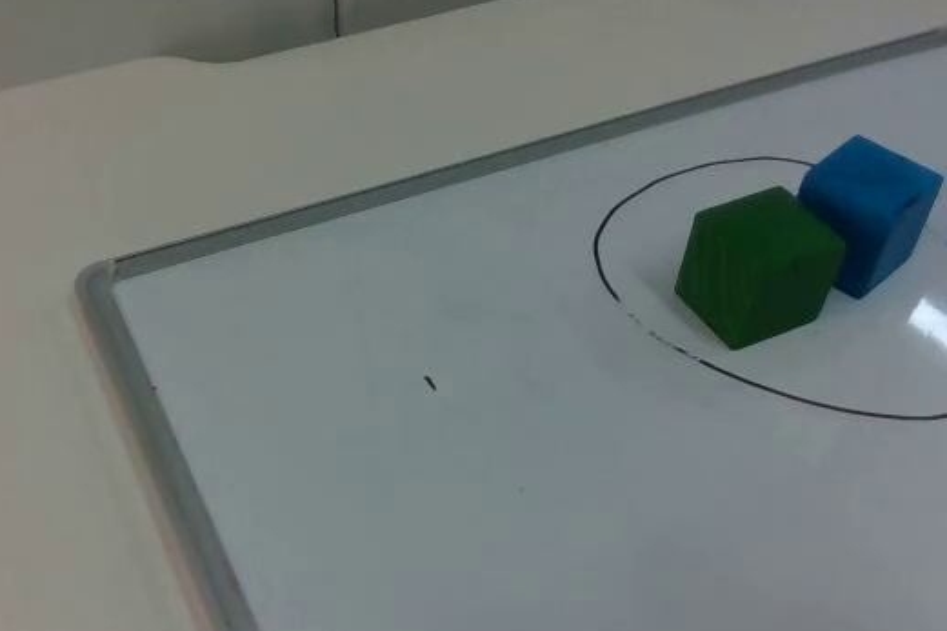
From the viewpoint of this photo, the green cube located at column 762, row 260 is fifty centimetres away.
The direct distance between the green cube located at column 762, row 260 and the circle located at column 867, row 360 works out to eight centimetres.
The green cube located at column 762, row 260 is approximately eight centimetres in width.
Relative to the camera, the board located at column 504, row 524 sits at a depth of forty-seven centimetres.
